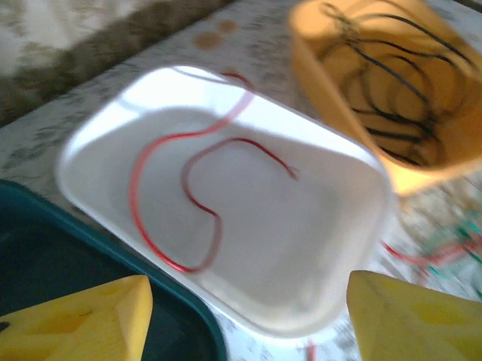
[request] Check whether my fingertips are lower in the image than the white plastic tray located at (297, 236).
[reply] Yes
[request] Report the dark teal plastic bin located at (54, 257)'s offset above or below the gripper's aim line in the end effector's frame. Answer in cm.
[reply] Down by 9.5 cm
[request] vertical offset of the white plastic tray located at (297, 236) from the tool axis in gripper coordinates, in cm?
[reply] Down by 8.7 cm
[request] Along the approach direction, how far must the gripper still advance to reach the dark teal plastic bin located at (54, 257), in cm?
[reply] About 12.5 cm
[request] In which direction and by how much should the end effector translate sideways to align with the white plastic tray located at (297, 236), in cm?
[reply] Right by 4.5 cm
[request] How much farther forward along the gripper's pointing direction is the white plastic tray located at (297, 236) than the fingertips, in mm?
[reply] About 145 mm
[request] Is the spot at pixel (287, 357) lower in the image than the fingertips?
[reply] Yes
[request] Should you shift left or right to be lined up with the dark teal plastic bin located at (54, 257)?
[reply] Left
